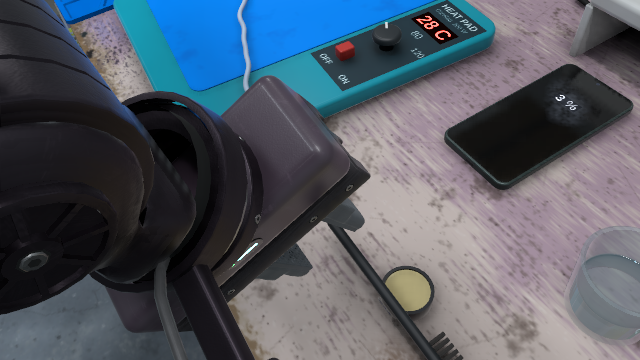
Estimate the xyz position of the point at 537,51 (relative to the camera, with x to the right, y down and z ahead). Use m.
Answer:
(0.213, -0.126, 0.515)

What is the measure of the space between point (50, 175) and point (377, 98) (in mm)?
409

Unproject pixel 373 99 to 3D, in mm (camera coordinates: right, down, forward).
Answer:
(50, -75, 490)

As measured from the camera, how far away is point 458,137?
0.44m

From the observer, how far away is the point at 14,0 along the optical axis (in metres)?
0.12

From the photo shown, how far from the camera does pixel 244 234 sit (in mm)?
184

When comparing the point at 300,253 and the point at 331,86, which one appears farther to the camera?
the point at 331,86

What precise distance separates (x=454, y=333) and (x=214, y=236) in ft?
0.77

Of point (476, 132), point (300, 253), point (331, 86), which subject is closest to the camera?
point (300, 253)

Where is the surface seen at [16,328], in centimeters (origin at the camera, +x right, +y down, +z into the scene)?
(-69.1, 33.8, 119.5)

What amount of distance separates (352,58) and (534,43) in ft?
0.61

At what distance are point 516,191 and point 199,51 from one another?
12.75 inches

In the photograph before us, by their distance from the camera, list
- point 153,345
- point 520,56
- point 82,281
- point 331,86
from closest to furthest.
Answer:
point 331,86 → point 520,56 → point 153,345 → point 82,281

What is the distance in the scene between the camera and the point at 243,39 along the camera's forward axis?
0.52 metres

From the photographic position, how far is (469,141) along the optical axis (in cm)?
43.8

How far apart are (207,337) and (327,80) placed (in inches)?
13.87

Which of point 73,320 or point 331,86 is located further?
point 73,320

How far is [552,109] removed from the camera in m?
0.45

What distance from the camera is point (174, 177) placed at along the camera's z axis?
0.535ft

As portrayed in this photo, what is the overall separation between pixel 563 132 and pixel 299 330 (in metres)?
0.27

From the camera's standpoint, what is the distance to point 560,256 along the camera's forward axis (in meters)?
0.38

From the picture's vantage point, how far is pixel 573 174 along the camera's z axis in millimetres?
419

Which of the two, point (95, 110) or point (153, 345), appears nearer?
point (95, 110)
